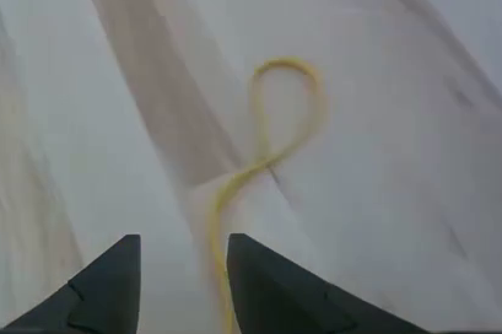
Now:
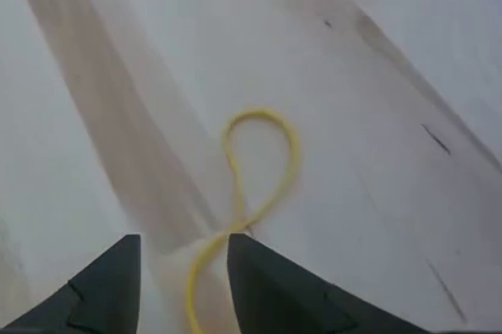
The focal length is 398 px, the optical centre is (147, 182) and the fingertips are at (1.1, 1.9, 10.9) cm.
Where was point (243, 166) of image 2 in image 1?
[268, 111]
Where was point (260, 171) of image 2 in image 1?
[284, 116]
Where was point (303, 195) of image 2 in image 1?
[323, 140]
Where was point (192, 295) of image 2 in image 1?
[215, 224]
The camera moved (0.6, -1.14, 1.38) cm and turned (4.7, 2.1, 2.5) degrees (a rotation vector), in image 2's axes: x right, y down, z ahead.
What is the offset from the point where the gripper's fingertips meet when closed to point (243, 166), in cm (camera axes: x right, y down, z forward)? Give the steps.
In image 1: (268, 111)
Lens distortion: small
Corrected for the turn = (268, 111) rotated by (-4.7, -2.1, -2.5) degrees = (249, 140)
Parallax in y = 140 − 166 = -26 px
Pixels from centre = 140 − 182 = -42 px
Depth = (focal length × move down − pixels from centre × move ahead) / parallax = (398 × (-1.14) − (-42) × 1.38) / (-26) = (-453.72 − (-57.96)) / (-26) = -395.76 / (-26) = 15.2 cm
Right of the camera = (x − centre x) × depth / focal length = (243 − 147) × 15.2 / 398 = 3.7 cm
Down from the camera = (y − centre y) × depth / focal length = (166 − 182) × 15.2 / 398 = -0.6 cm
From the fingertips = (right, down, depth) − fingertips = (3.7, -0.6, 15.2) − (1.1, 1.9, 10.9) = (2.6, -2.5, 4.3) cm
Is that point where the fingertips would close? no
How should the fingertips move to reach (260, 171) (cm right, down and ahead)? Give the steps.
In image 1: (284, 116)
Lens distortion: small
Corrected for the turn = (284, 116) rotated by (-4.7, -2.1, -2.5) degrees = (264, 144)
Parallax in y = 144 − 171 = -27 px
Pixels from centre = 144 − 182 = -38 px
Depth = (focal length × move down − pixels from centre × move ahead) / parallax = (398 × (-1.14) − (-38) × 1.38) / (-27) = (-453.72 − (-52.44)) / (-27) = -401.28 / (-27) = 14.9 cm
Right of the camera = (x − centre x) × depth / focal length = (260 − 147) × 14.9 / 398 = 4.2 cm
Down from the camera = (y − centre y) × depth / focal length = (171 − 182) × 14.9 / 398 = -0.4 cm
From the fingertips = (right, down, depth) − fingertips = (4.2, -0.4, 14.9) − (1.1, 1.9, 10.9) = (3.1, -2.3, 4.0) cm
Is that point where the fingertips would close? no
